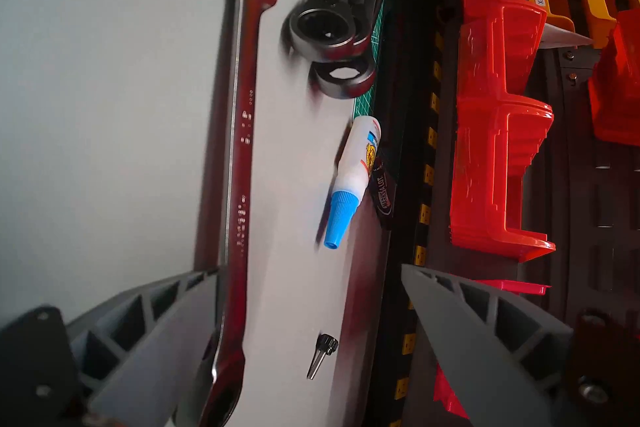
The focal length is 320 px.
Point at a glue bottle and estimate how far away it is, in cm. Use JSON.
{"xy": [350, 173], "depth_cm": 21.9}
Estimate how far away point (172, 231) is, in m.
0.096
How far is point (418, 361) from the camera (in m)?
0.449
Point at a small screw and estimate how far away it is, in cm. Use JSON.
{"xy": [321, 356], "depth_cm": 21.9}
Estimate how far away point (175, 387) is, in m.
0.075
